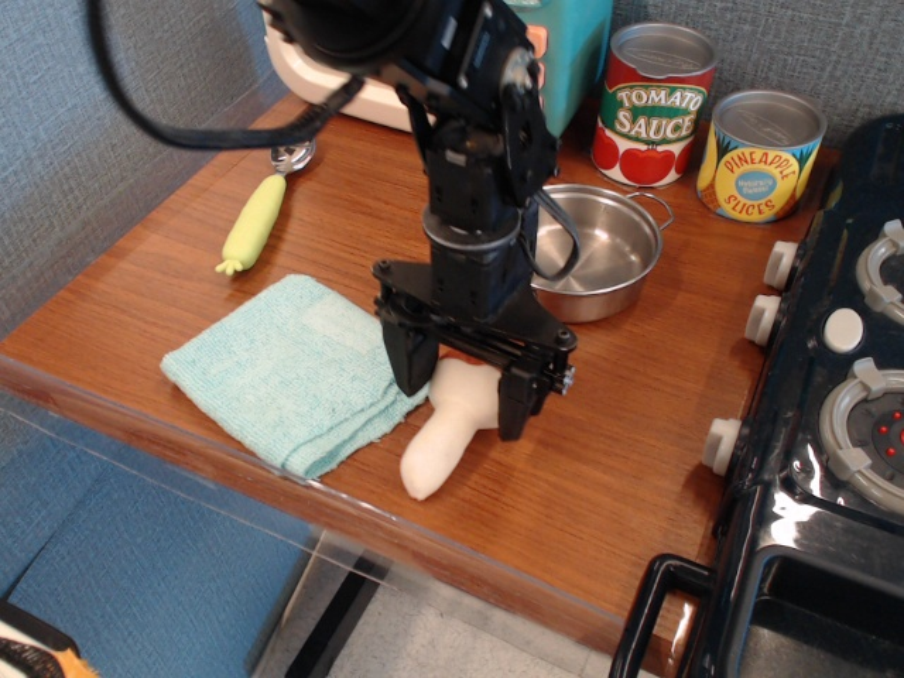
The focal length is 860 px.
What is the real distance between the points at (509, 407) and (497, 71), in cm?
15.6
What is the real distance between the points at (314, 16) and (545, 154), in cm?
12.9
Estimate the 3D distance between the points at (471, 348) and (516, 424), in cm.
4.0
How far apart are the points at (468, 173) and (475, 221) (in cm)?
2.1
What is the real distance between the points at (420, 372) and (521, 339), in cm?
7.8
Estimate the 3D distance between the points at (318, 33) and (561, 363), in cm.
18.3
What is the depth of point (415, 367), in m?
0.42
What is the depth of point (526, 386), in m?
0.37
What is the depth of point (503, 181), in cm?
32.6
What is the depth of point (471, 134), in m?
0.33
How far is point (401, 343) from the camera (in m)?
0.40
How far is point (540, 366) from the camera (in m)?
0.37
